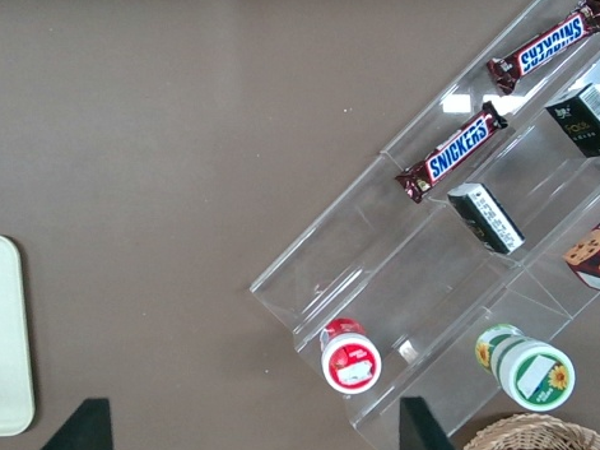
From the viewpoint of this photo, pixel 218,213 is 62 centimeters away.
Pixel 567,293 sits 53 centimeters from the camera.
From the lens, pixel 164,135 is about 61 centimeters away.
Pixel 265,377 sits 63 centimeters from the camera.
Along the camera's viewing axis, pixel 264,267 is 63 centimeters out.
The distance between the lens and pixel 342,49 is 61 centimeters.
